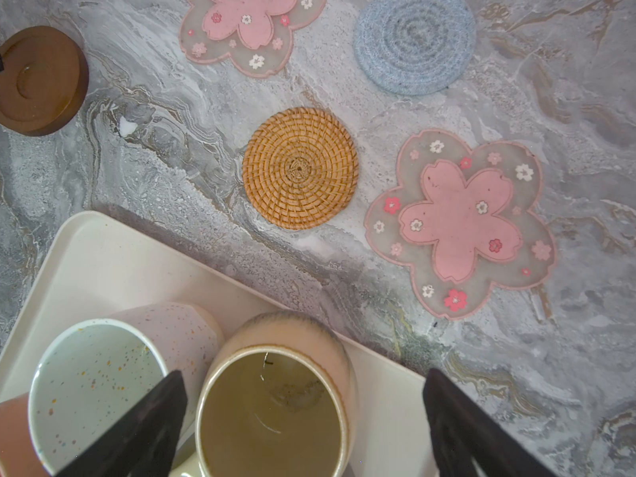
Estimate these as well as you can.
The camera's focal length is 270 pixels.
Input: Need depth of the point at (37, 185) from the camera.
A) 0.260 metres
B) 0.364 metres
Output: A
Input: Need depth of the point at (52, 353) from the camera.
A) 0.148 metres
B) 0.312 metres
Output: A
Input: Need depth of the beige-yellow mug at (269, 416) from the camera.
A) 0.388 metres
B) 0.055 metres
C) 0.105 metres
D) 0.202 metres
Output: D
Input: Need depth of the point at (587, 268) from the camera.
A) 0.233 metres
B) 0.425 metres
Output: A
Input: Need depth of the point at (189, 414) from the camera.
A) 0.215 metres
B) 0.150 metres
C) 0.104 metres
Output: B
Input: Need depth of the point at (393, 428) from the camera.
A) 0.495 metres
B) 0.226 metres
Output: B
Input: Estimate depth: the point at (279, 304).
A) 0.099 metres
B) 0.150 metres
C) 0.341 metres
D) 0.226 metres
Output: D
Input: Need depth of the point at (240, 166) from the camera.
A) 0.488 metres
B) 0.253 metres
Output: B
